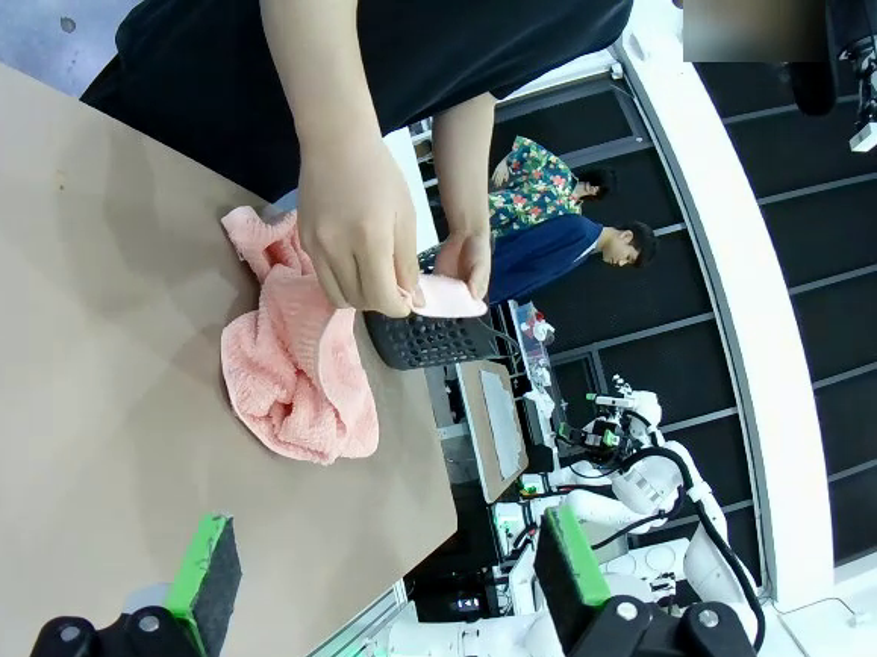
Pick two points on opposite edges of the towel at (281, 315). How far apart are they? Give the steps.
Physical size ≈ 31.8 cm
Edge pixels: (261, 220), (314, 462)
Size in pixels = sqrt((314 - 261)^2 + (462 - 220)^2) = 248 px
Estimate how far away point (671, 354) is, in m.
4.362
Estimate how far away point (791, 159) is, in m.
3.689
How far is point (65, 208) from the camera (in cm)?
40.6
